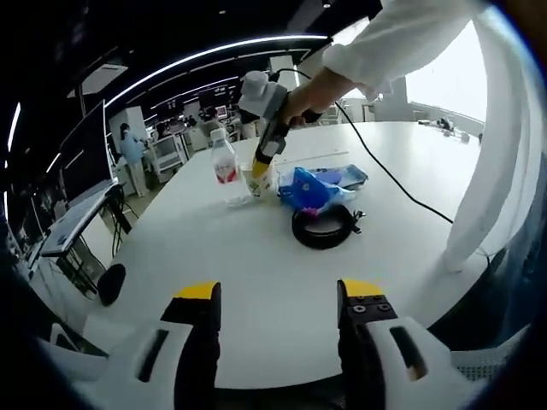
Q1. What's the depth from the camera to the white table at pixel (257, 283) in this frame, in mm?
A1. Estimated at 228 mm.

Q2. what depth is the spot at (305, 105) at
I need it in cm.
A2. About 25.8 cm from the camera.

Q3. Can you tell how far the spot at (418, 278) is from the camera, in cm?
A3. I'd estimate 17.2 cm.

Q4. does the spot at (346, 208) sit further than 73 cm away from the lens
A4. nope

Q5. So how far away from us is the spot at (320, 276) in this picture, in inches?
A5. Its depth is about 8.7 in.

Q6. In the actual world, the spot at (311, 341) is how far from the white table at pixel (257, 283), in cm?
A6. Close to 10.9 cm.

